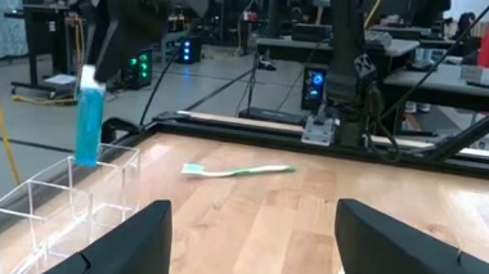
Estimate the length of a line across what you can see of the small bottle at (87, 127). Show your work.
Actual size ≈ 8.9 cm
Endpoints: (84, 165), (94, 67)
Apparent size = √((94 − 84)² + (165 − 67)²) = 99 px
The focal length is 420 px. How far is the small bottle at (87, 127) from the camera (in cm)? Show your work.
Depth = focal length × actual size ÷ apparent size = 420 × 8.9 ÷ 99 = 37.8 cm
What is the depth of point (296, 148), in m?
0.744
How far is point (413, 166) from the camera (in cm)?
69.3
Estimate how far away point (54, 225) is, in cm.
46.1
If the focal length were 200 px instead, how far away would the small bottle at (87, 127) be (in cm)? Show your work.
Depth = focal length × actual size ÷ apparent size = 200 × 8.9 ÷ 99 = 18.0 cm
